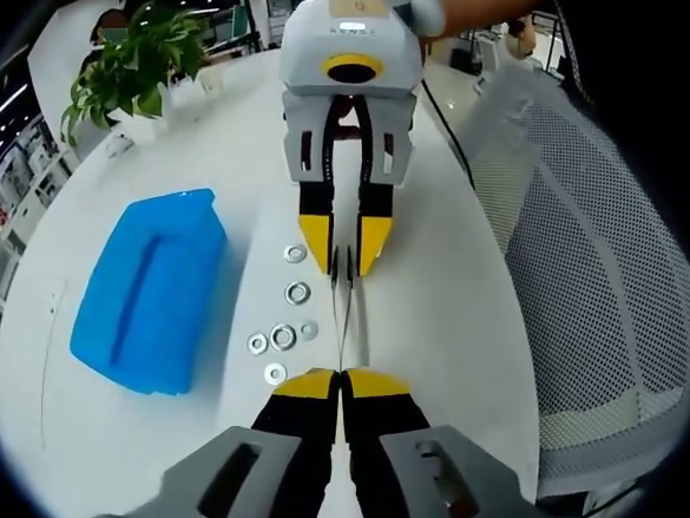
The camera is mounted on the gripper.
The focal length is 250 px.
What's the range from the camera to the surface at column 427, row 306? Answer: Approximately 18 centimeters.
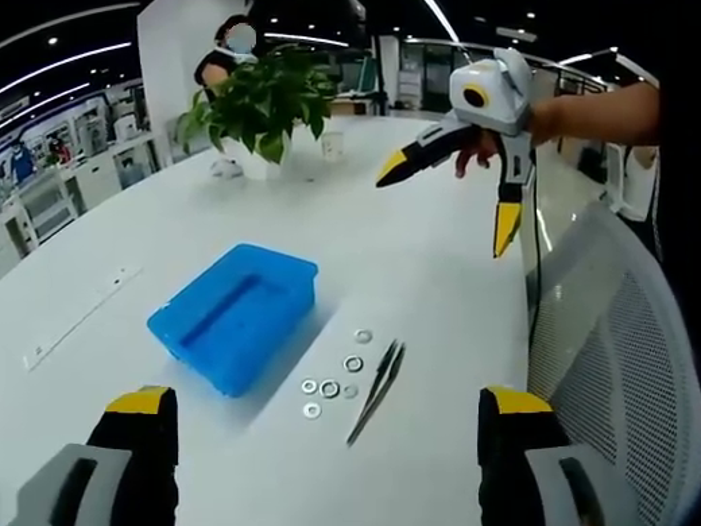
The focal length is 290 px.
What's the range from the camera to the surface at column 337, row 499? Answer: Approximately 16 centimeters.
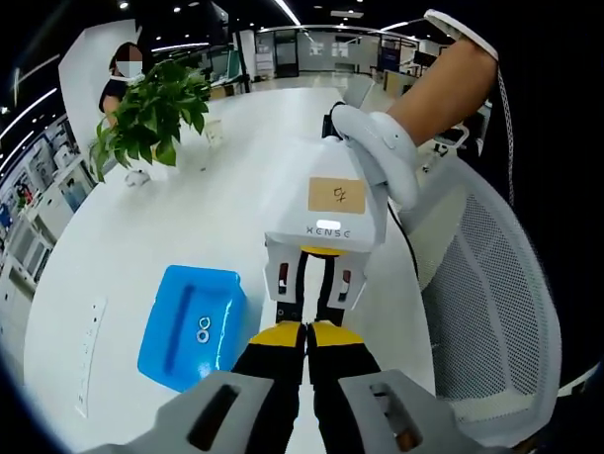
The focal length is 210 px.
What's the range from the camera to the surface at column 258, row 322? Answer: Approximately 25 centimeters.
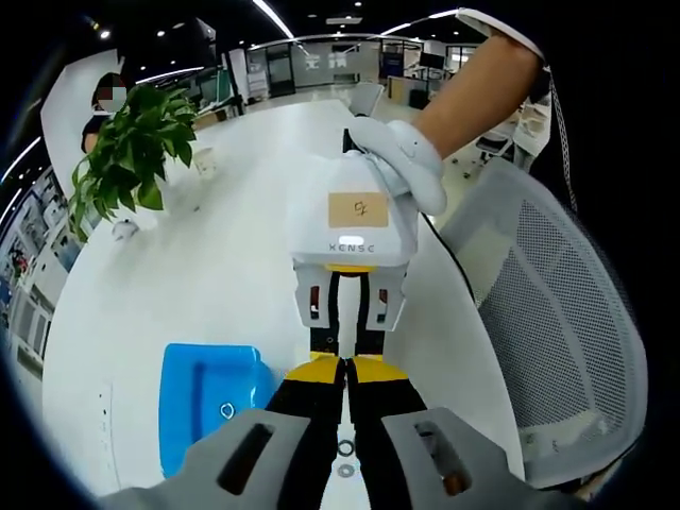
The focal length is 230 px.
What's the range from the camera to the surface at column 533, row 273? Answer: Approximately 21 centimeters.
